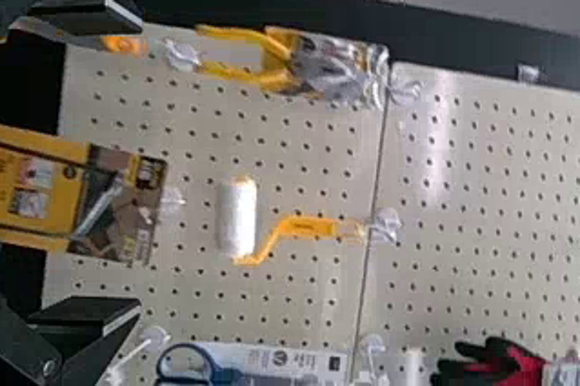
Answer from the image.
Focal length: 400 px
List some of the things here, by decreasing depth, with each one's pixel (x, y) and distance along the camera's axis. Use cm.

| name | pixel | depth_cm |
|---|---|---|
| metal pegboard hook | [370, 346] | 53.4 |
| metal pegboard hook | [386, 223] | 52.9 |
| metal pegboard hook | [402, 90] | 51.6 |
| white pegboard | [306, 157] | 51.5 |
| metal pegboard hook | [182, 57] | 47.5 |
| yellow packaged tool | [339, 71] | 42.8 |
| yellow paint roller | [237, 197] | 39.7 |

